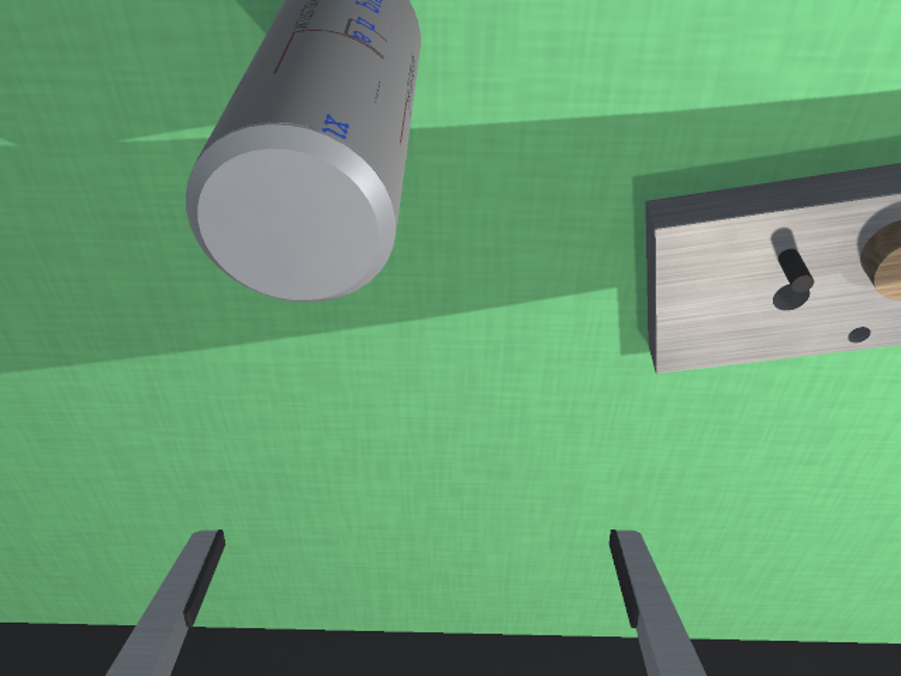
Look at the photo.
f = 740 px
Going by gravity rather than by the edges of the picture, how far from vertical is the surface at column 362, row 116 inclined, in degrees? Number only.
0
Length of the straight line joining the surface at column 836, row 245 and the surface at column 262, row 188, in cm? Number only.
25.4
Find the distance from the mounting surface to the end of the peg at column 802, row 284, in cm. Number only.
1.9
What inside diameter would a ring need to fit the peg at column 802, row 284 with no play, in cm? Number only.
0.9
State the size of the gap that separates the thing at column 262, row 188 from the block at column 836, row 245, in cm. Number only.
11.8
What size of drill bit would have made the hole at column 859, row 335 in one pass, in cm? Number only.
1.0
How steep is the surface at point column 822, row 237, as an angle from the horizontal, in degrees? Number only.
0
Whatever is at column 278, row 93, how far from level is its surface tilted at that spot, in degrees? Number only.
90
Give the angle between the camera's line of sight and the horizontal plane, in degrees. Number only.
48
